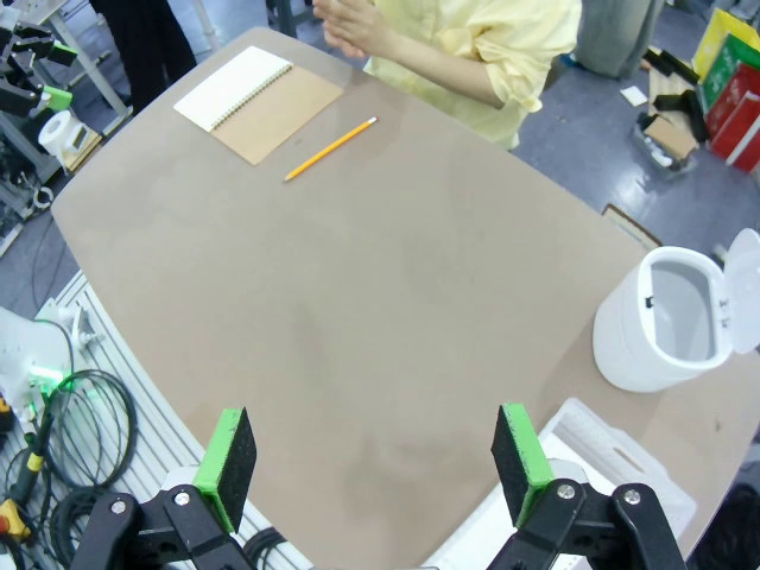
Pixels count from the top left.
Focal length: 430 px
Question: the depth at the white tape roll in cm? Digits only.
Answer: 142.8

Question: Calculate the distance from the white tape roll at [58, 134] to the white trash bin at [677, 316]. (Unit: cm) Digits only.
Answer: 217.1

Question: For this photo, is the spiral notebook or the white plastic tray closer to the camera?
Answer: white plastic tray

